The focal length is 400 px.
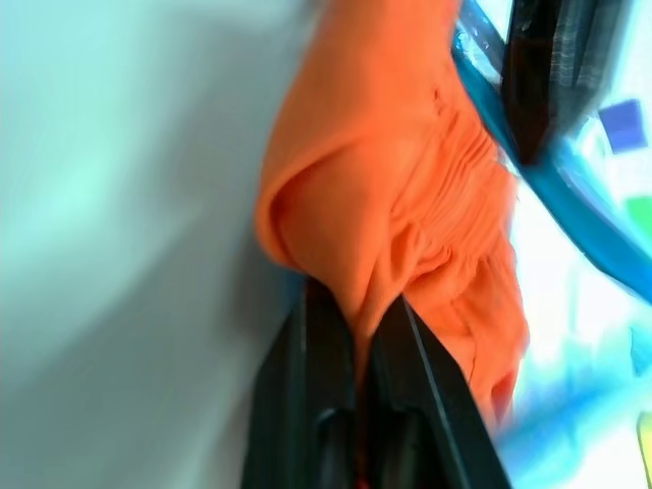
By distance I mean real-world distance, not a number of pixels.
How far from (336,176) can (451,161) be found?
6.4cm

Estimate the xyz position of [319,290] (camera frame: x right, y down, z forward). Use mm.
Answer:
(0, 8, 70)

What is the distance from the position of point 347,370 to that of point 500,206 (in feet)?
0.334

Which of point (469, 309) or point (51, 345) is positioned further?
point (469, 309)

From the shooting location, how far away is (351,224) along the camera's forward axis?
0.071 metres

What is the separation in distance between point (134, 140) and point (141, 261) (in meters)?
0.034

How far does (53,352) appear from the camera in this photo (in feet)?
0.287

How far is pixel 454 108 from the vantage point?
0.124 m

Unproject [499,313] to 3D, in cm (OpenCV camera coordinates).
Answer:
(6.2, 2.4, 13.9)

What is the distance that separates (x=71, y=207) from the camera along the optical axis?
0.096 metres

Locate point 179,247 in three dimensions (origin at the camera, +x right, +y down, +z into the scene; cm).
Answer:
(-3.8, 0.1, 11.0)

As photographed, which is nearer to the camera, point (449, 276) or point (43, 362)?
point (43, 362)

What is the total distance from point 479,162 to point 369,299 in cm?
8.5

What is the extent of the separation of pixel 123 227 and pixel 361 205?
0.213 ft

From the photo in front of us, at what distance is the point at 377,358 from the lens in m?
0.063

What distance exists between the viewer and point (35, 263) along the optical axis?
0.291 ft

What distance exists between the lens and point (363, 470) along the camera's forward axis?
2.60 inches

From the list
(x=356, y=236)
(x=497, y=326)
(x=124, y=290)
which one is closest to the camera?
(x=356, y=236)

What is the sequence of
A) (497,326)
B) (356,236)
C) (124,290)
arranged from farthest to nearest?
(497,326), (124,290), (356,236)

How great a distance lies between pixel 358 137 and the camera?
0.253 feet

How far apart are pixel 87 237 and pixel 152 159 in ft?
0.093

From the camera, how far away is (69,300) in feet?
0.300

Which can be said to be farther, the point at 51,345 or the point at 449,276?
the point at 449,276
